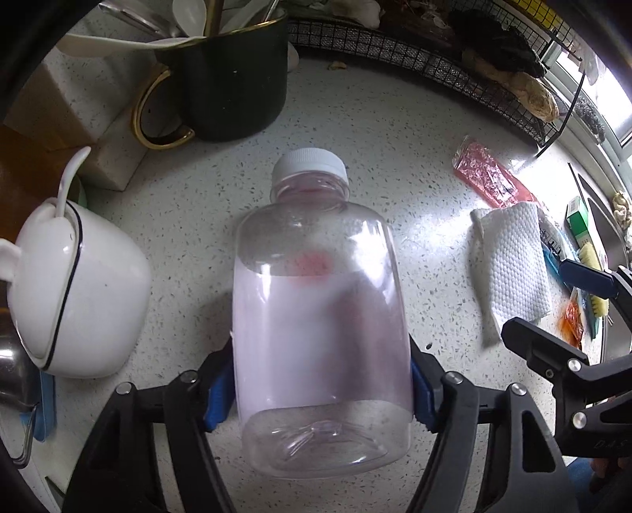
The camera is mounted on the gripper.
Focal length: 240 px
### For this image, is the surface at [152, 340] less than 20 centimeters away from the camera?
yes

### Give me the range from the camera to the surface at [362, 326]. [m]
The surface at [362, 326] sits about 0.082 meters away.

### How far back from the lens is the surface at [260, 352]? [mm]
74 millimeters from the camera.

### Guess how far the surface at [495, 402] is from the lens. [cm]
It's about 6.0 centimeters away.

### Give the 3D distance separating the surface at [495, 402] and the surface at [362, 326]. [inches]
About 2.4 inches, straight-line.

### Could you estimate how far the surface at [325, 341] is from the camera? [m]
Depth: 0.078 meters.

